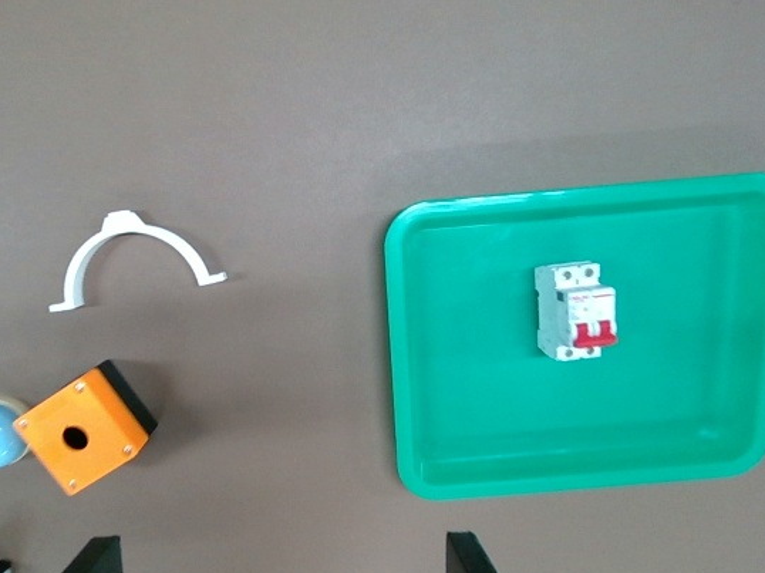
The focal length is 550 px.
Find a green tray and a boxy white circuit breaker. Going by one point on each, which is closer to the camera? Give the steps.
Green tray: pixel (498, 418), depth ≈ 50.5 cm
Boxy white circuit breaker: pixel (578, 326), depth ≈ 41.8 cm
Depths: 41.8 < 50.5
Closer to the camera: boxy white circuit breaker
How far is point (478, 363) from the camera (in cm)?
49.3
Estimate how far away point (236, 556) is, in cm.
54.0
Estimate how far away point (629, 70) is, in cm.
43.6
